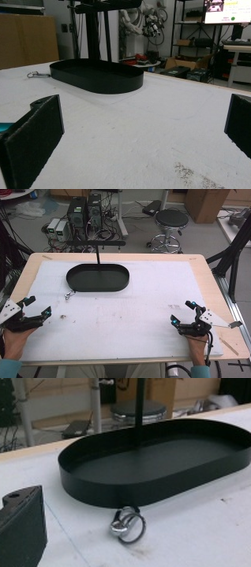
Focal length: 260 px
Comparing the point at (40,408) and the point at (129,522), the smaller distance from the camera belongs to the point at (129,522).
Between the point at (171,460) and the point at (115,412), the one closer to the camera is the point at (171,460).
Relative to the camera, the point at (247,434) sits at a depth of 407 millimeters.
